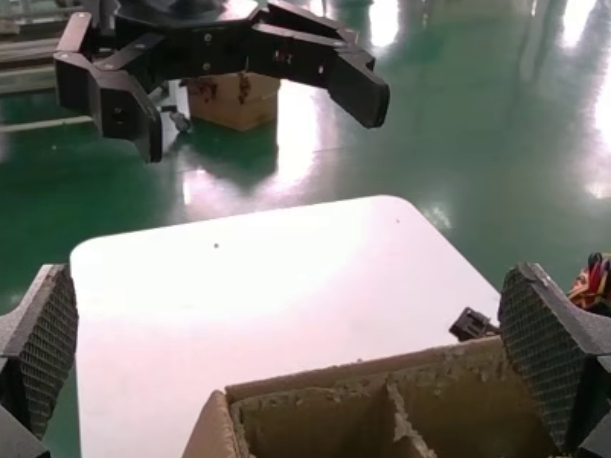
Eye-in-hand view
Input: Please report the distance between the lens and the spot at pixel x=104, y=87. Give it in inches.
Output: 10.7in
Input: Please report the distance between the lens and the spot at pixel x=211, y=251. Give it in inches.
Output: 39.7in
Input: Please report the distance between the lens and the spot at pixel x=427, y=194. Give it in inches.
Output: 102.7in
Input: Please report the distance between the lens and the spot at pixel x=369, y=449. Give it in inches.
Output: 17.1in
Input: Please report the distance between the lens and the spot at pixel x=271, y=420. Give it in inches.
Output: 16.2in
